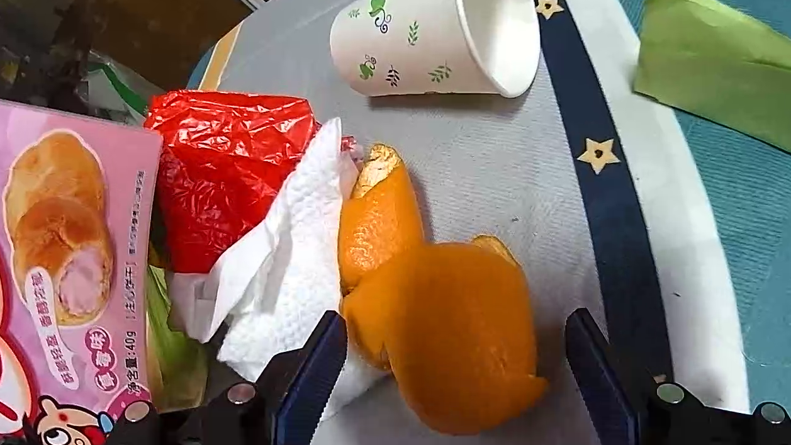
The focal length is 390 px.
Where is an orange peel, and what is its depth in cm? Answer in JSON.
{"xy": [441, 298], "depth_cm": 10.8}
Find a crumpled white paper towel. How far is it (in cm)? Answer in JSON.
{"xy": [284, 267], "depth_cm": 13.1}
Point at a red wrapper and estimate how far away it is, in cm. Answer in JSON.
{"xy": [221, 179], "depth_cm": 13.8}
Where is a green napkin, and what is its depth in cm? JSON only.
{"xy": [737, 65], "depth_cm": 9.5}
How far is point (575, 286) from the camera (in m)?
0.132
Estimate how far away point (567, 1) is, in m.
0.175
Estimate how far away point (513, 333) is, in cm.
10.5
